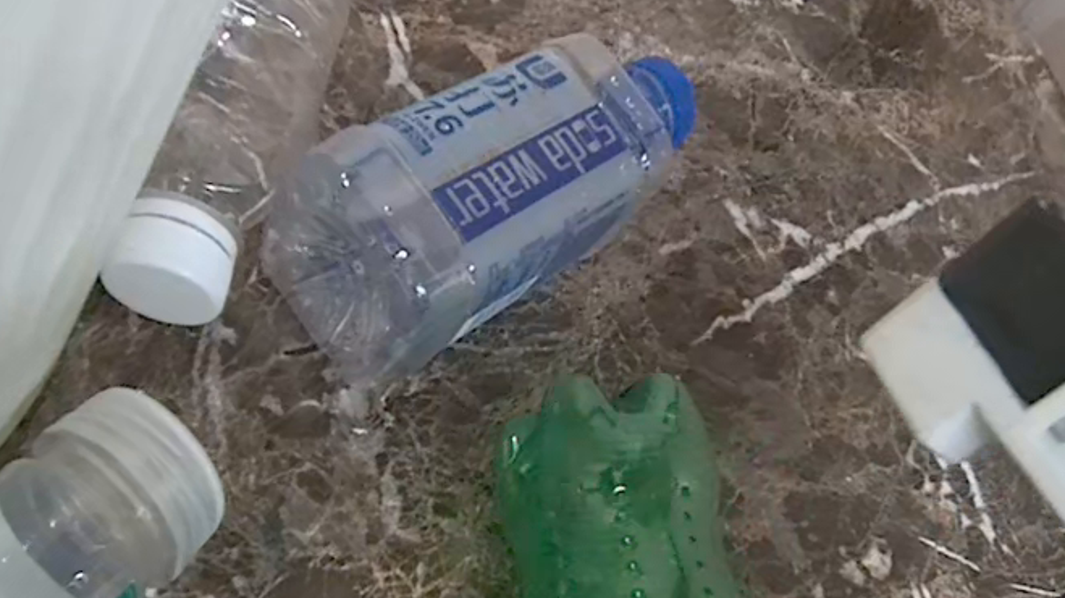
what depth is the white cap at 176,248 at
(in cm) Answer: 27.2 centimeters
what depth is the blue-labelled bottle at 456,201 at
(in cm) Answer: 28.5 centimeters
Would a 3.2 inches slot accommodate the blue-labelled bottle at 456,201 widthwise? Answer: Yes
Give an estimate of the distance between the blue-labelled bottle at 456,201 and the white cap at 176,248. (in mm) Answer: 72 millimeters
